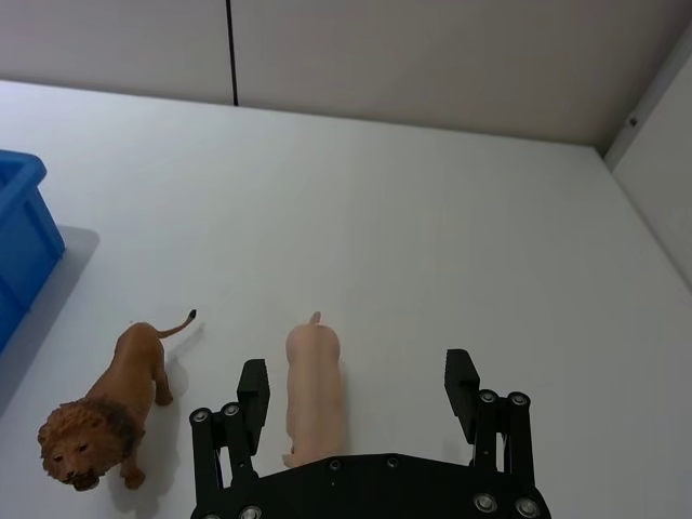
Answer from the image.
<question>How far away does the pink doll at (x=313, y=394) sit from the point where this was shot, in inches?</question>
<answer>about 8.8 in</answer>
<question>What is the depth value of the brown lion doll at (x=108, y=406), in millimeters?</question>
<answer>about 177 mm</answer>
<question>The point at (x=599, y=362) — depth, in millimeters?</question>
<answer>about 290 mm</answer>
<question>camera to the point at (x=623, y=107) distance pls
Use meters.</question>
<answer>about 0.460 m</answer>
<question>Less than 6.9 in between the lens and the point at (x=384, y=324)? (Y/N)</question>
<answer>N</answer>
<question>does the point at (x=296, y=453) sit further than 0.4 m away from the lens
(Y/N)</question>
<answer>N</answer>
